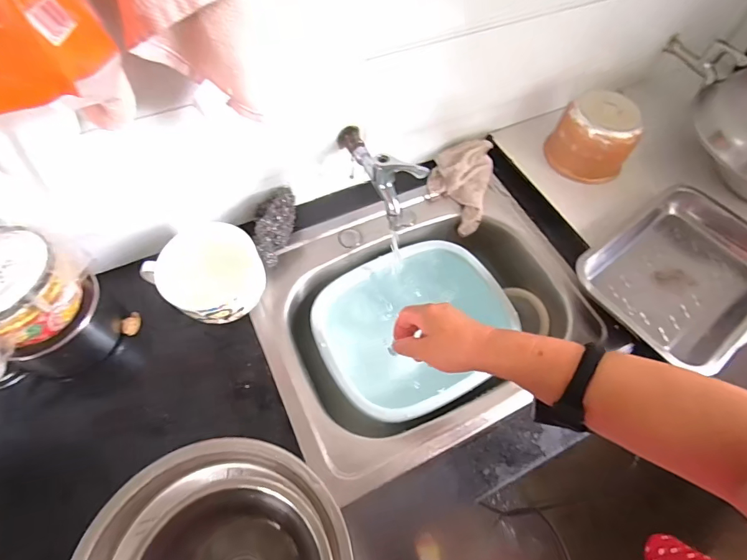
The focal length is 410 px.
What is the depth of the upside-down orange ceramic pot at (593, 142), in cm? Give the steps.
Edges: (621, 93), (568, 178)
True size ~ 17.3 cm
Size in the image = sqrt((621 - 568)**2 + (178 - 93)**2) = 100 px
Depth = focal length * true size / size in the image = 410 * 17.3 / 100 = 70.9 cm
